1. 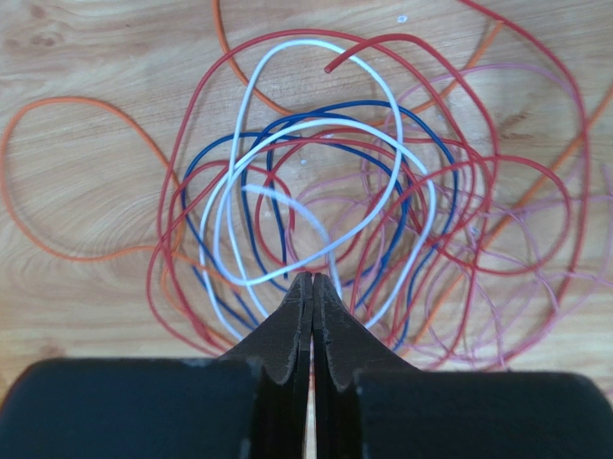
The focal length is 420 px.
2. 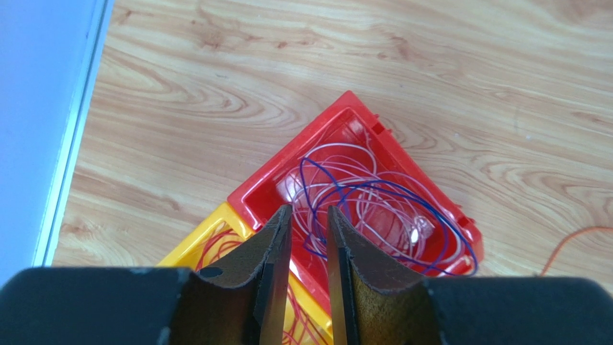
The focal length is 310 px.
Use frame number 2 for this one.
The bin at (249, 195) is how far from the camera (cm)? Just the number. 22.5
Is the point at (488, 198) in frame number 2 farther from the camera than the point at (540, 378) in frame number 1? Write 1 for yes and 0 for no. 1
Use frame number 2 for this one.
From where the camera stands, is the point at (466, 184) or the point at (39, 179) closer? point at (466, 184)
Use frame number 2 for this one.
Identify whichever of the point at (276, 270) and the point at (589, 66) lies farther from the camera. point at (589, 66)
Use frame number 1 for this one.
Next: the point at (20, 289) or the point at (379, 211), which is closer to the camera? point at (379, 211)
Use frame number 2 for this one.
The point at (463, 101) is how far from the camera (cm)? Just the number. 29.2
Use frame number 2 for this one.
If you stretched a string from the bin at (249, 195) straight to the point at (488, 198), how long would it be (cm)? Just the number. 22.4
